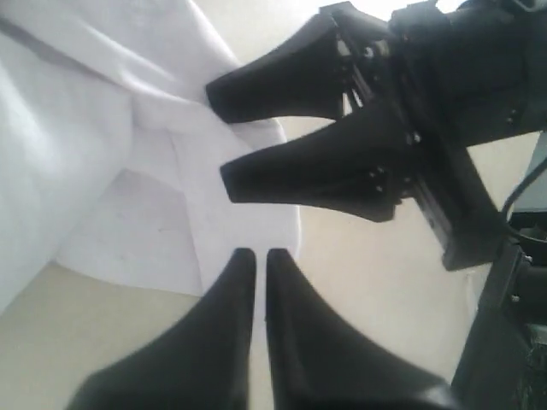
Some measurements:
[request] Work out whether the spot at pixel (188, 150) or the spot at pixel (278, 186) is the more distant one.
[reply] the spot at pixel (188, 150)
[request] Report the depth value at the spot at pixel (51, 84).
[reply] 8.0 in
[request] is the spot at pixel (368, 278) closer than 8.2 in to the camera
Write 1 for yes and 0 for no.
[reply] 0
